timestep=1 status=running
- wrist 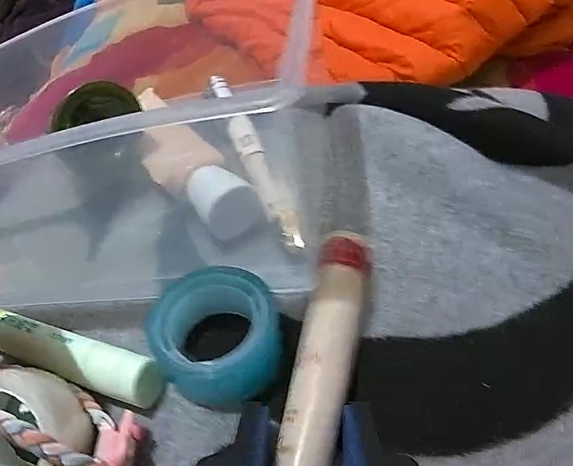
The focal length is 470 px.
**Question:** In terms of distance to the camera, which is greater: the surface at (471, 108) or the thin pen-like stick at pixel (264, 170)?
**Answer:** surface at (471, 108)

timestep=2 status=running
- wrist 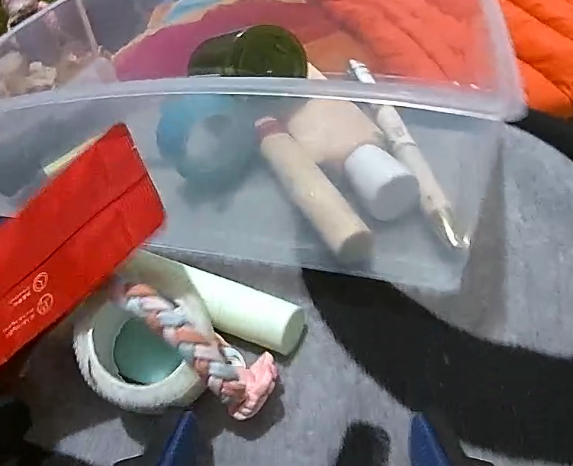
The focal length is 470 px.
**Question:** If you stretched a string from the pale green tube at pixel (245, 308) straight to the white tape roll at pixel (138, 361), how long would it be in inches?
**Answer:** 1.4

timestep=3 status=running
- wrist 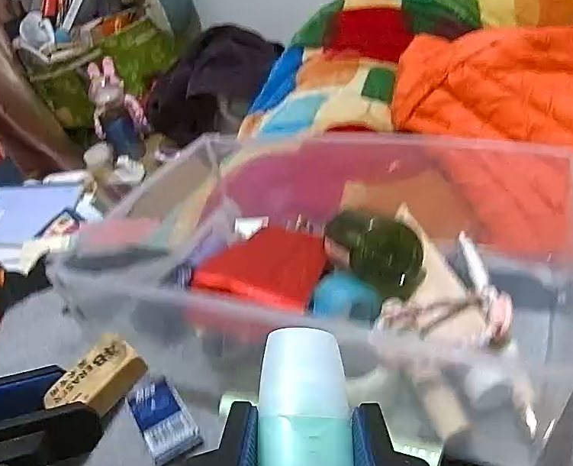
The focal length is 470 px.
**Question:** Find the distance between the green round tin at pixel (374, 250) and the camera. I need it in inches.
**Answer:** 9.1

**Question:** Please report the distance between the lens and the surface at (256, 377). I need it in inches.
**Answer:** 7.8

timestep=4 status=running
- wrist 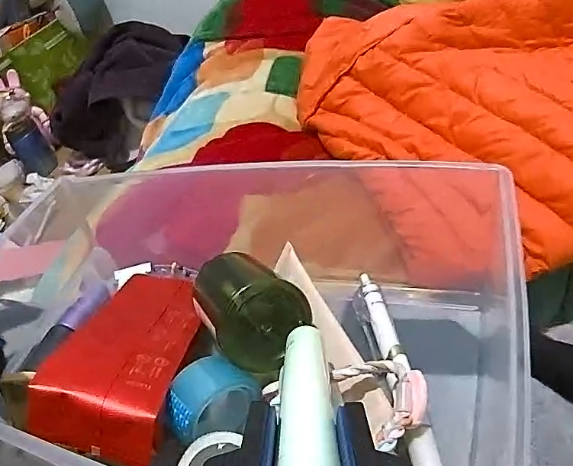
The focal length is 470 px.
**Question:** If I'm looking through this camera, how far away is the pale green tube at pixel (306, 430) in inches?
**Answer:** 4.1

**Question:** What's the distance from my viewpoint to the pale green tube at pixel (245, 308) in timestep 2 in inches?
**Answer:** 5.4

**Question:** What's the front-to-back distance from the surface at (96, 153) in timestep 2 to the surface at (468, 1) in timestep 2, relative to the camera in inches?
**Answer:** 3.8

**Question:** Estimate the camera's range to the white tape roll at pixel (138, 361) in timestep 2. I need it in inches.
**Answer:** 4.9

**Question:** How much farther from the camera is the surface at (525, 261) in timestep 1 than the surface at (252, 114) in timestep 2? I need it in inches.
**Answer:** 0.8

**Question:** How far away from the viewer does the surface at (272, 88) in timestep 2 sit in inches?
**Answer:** 4.4

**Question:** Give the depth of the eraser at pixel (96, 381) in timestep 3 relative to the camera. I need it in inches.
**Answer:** 5.9

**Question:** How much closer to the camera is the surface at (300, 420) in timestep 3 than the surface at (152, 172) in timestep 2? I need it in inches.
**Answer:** 1.6

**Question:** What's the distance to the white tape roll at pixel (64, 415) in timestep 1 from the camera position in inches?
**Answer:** 4.3

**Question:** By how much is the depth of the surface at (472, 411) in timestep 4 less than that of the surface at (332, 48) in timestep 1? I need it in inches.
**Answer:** 8.0

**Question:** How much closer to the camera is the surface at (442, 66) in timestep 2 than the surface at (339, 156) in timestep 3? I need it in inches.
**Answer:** 2.0

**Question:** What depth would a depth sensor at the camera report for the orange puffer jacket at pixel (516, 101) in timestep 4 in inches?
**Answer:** 14.4

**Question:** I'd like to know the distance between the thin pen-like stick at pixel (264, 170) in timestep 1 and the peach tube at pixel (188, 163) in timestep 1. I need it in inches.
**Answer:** 0.7

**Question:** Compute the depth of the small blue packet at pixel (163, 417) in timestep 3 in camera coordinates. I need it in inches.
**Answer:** 8.7

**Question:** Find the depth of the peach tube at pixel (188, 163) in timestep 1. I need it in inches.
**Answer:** 4.5

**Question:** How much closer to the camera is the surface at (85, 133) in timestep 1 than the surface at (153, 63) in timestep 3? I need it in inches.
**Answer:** 62.7

